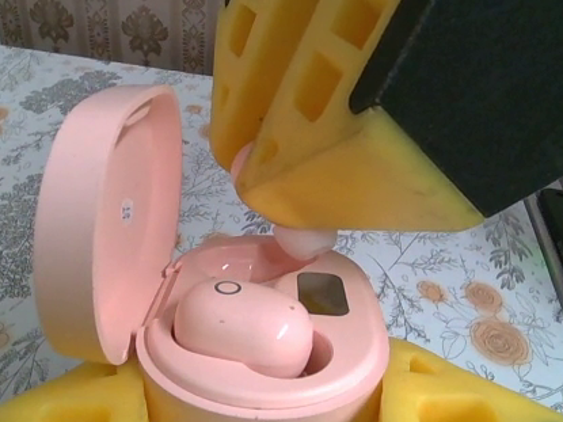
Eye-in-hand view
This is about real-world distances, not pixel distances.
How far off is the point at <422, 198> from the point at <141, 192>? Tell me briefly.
Close to 4.9 cm.
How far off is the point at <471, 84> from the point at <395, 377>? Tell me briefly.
Close to 4.2 cm.
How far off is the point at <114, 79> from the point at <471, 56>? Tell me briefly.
Close to 62.4 cm.
